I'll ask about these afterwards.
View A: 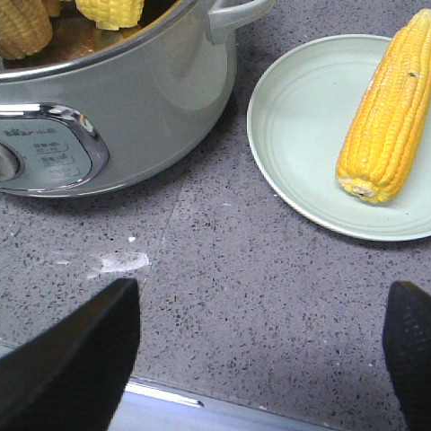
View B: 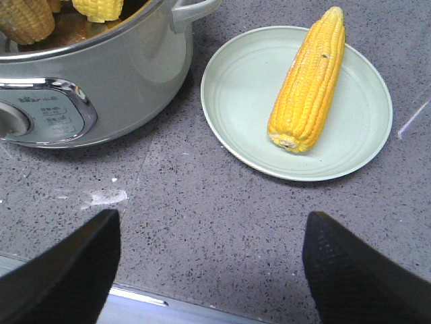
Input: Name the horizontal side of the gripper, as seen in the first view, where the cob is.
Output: left
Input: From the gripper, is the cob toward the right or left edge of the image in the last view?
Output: left
